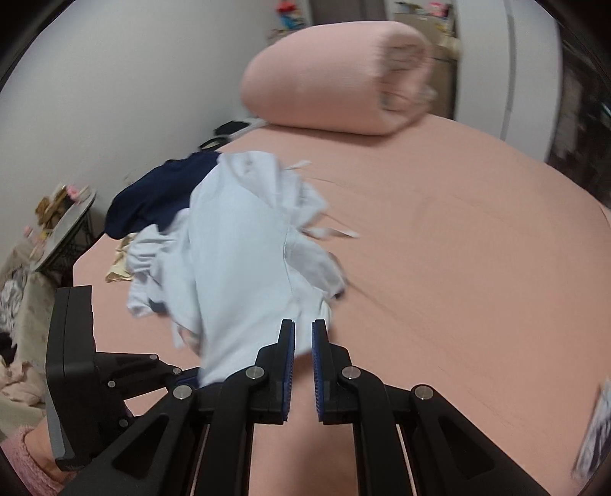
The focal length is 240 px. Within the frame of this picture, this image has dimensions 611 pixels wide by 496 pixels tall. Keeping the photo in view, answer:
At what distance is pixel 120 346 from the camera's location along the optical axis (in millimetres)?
253

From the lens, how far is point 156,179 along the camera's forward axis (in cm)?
43.7

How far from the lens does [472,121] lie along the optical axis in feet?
3.875

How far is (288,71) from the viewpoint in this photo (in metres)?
0.522

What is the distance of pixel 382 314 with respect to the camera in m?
0.247

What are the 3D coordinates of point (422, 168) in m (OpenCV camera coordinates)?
(0.252, -0.203, 0.427)

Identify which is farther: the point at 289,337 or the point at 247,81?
the point at 247,81

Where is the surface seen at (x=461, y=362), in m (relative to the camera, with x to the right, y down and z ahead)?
(0.167, 0.104, 0.194)

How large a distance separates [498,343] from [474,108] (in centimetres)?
182.6

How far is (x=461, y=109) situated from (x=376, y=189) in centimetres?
166.4

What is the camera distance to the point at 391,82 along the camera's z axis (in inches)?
21.08

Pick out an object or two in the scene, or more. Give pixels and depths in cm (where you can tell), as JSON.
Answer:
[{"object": "navy garment", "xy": [160, 198], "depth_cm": 40.6}, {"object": "rolled pink duvet", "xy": [328, 76], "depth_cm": 47.3}, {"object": "side table", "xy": [70, 224]}]

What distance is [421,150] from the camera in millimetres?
484

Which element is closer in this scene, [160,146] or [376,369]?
[376,369]

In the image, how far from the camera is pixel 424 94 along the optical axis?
0.678 metres

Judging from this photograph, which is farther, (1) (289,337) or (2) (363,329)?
(2) (363,329)

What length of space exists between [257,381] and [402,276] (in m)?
0.247

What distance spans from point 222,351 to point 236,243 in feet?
0.280
